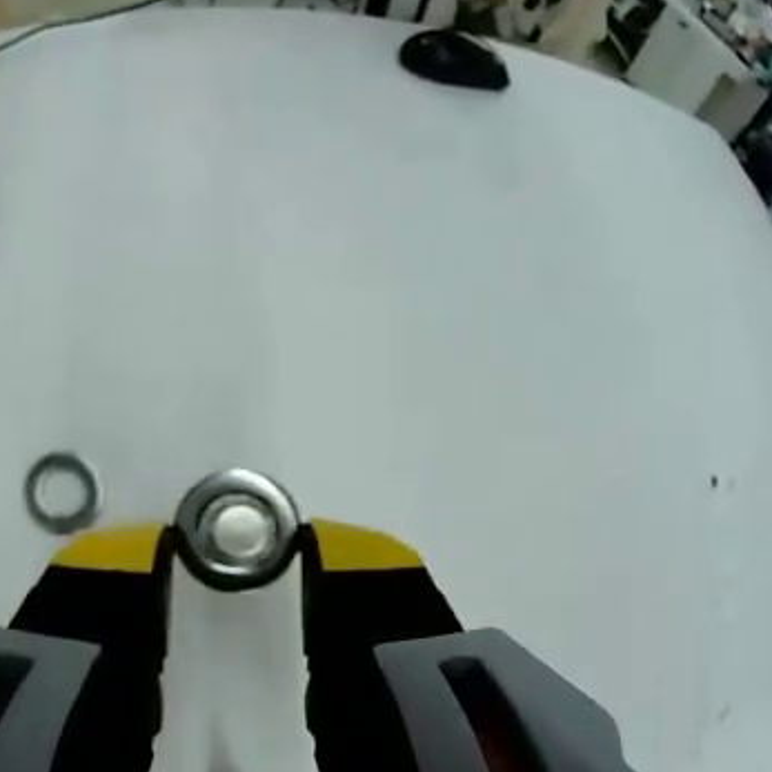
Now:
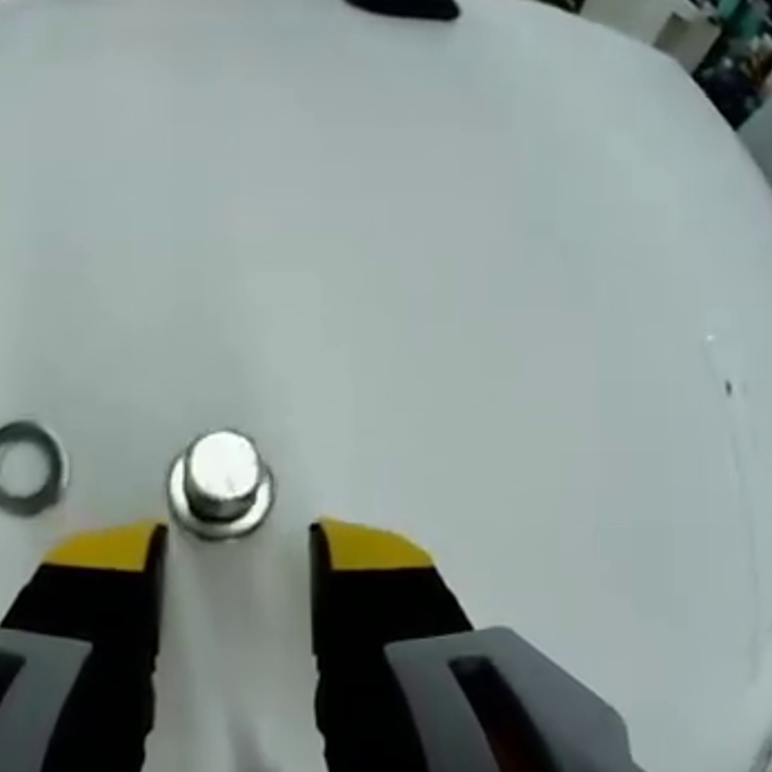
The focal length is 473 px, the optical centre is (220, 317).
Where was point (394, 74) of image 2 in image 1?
[435, 149]
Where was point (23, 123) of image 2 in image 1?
[82, 166]
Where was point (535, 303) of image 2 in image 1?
[531, 391]
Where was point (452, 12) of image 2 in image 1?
[502, 82]
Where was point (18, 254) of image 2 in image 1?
[71, 299]
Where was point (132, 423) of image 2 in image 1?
[159, 465]
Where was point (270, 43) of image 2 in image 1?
[321, 107]
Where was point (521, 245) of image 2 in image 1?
[529, 334]
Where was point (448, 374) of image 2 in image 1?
[438, 452]
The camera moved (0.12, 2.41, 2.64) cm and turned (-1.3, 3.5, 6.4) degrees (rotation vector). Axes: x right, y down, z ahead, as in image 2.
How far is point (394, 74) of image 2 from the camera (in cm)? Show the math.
Match in image 1: (435, 149)
Lens distortion: too large to triangulate
Depth ≈ 27.7 cm
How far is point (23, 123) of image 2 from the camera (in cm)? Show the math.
Match in image 1: (82, 166)
Lens distortion: too large to triangulate
Depth ≈ 24.3 cm
